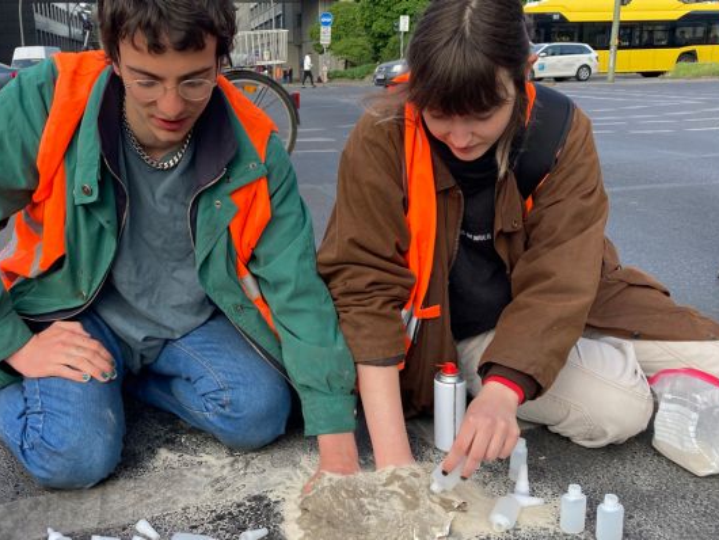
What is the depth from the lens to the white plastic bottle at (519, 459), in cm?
201.6
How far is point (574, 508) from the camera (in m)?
1.789
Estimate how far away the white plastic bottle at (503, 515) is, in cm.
184.4
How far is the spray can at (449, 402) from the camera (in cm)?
203.7
